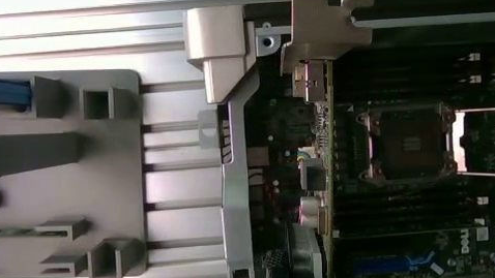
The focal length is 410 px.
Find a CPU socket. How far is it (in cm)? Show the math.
Position in the image: (409, 137)
Opposite edges: (367, 146), (451, 140)
Apparent span = sqrt((451 - 367)^2 + (146 - 140)^2) = 84 px
Real span ≈ 8.1 cm
Depth = focal length * real span / apparent span = 410 * 8.1 / 84 = 39.5 cm
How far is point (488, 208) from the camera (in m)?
0.395
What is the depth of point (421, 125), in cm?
39.2
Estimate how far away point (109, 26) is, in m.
0.402
